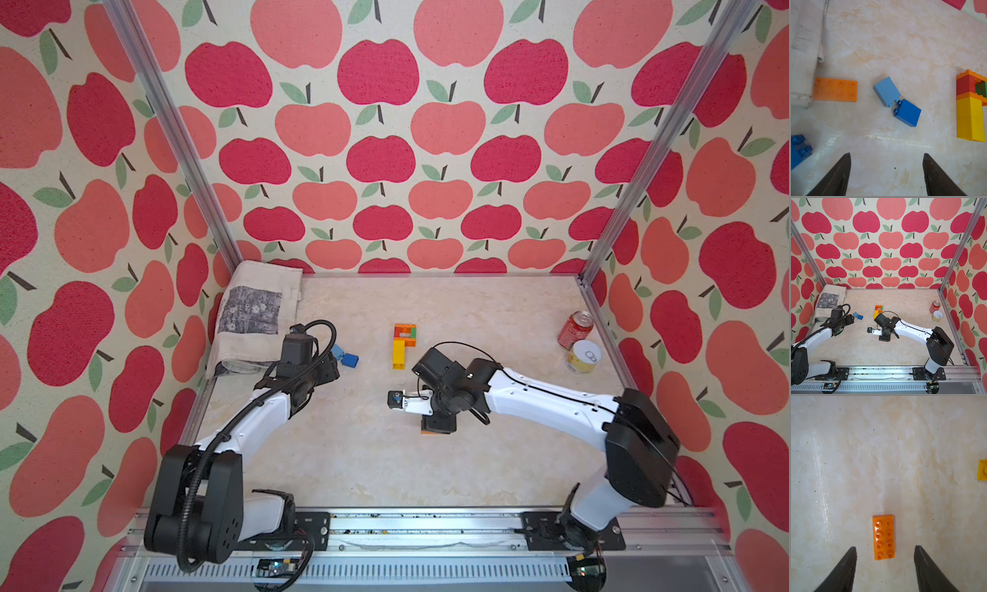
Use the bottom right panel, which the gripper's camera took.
distance from camera to the flat orange plate at (883, 537)	16.7 centimetres
the flat orange plate at (883, 537) lateral offset	0.2 centimetres to the left
